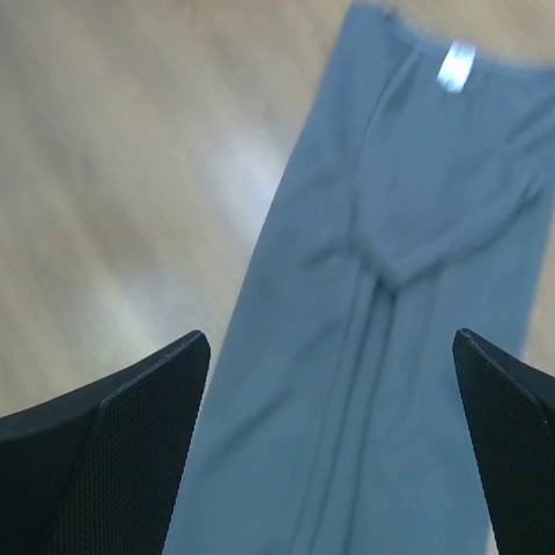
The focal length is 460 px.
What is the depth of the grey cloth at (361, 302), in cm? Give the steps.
Physical size ≈ 21.7 cm
Edges: (247, 274), (522, 343)
Size in the image = √((522 − 247)² + (343 − 274)²) = 284 px
Distance = focal length × physical size / size in the image = 460 × 21.7 / 284 = 35.1 cm
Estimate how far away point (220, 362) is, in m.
0.343
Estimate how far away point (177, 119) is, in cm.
37.9
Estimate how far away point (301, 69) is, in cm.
38.5
